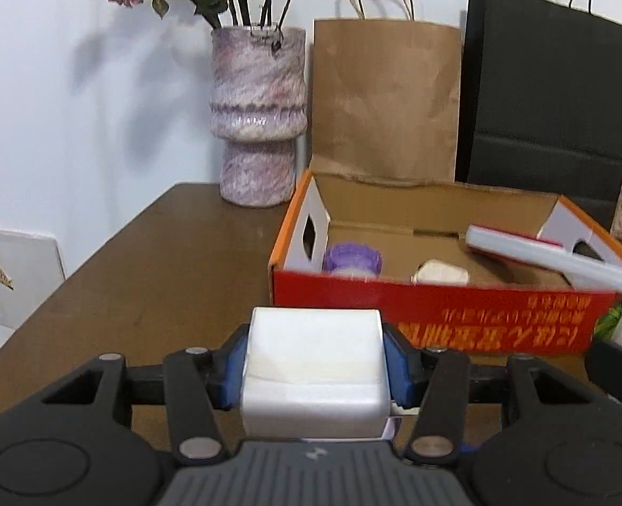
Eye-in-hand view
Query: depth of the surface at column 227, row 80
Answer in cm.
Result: 44.4 centimetres.
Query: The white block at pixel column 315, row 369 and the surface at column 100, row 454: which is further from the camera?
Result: The white block at pixel column 315, row 369.
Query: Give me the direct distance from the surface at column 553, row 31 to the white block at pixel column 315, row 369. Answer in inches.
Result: 20.0 inches.
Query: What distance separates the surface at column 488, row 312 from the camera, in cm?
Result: 25.4 centimetres.
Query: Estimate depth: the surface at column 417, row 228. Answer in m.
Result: 0.471 metres.
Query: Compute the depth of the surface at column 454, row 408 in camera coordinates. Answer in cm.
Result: 7.3 centimetres.
